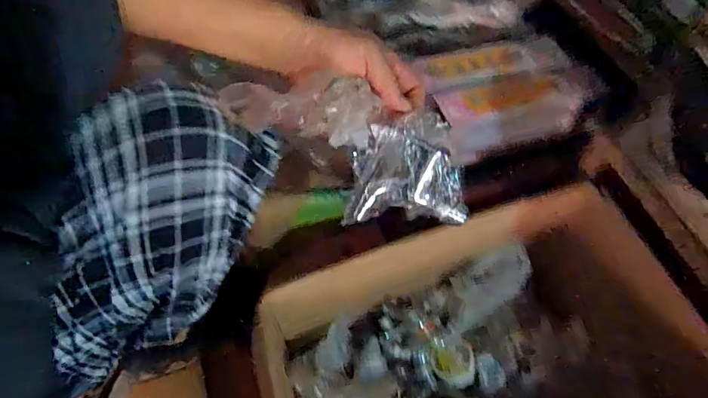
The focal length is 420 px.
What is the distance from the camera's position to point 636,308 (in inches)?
19.66

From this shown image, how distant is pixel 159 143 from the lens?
0.290m

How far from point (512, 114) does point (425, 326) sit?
0.298m

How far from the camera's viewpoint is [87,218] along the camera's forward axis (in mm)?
294

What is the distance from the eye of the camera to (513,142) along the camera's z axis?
54.7 cm

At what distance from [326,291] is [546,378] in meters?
0.296

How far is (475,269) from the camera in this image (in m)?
0.583

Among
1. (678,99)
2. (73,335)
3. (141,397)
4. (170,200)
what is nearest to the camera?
(170,200)

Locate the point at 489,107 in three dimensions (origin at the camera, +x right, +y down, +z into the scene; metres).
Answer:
(0.162, -0.110, 0.504)

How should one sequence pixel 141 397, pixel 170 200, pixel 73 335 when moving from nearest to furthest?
pixel 170 200
pixel 73 335
pixel 141 397

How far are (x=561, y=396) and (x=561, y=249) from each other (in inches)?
6.99

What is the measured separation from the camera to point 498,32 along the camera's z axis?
1.851 feet

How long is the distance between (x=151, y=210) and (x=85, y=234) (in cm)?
5.0

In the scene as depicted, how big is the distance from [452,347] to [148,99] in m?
0.462

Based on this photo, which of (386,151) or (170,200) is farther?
(386,151)

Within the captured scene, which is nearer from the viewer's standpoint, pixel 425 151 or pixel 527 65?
pixel 425 151

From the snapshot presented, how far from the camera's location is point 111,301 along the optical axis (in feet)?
1.049

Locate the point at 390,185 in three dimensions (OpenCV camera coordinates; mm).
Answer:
(33, -13, 378)

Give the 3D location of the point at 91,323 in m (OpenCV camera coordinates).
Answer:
(-0.204, 0.097, 0.327)

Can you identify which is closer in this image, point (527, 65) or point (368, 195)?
point (368, 195)

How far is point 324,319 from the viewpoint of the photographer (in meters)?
0.573

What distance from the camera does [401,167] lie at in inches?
14.61

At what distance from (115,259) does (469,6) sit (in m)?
0.510
